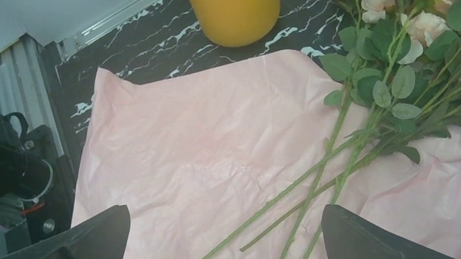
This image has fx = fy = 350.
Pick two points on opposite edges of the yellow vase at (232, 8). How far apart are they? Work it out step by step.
True size ≈ 11.9 cm
Edge pixels: (193, 8), (279, 8)
Apparent size = 279 - 193 = 86 px
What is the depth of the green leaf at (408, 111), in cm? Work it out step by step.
True size ≈ 3.0 cm
Edge pixels: (392, 111), (421, 111)
Apparent size = 421 - 392 = 29 px
Depth = focal length × true size / apparent size = 350 × 3.0 / 29 = 36.2 cm
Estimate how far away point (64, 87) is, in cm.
59.2
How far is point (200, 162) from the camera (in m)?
0.46
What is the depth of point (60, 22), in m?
0.67
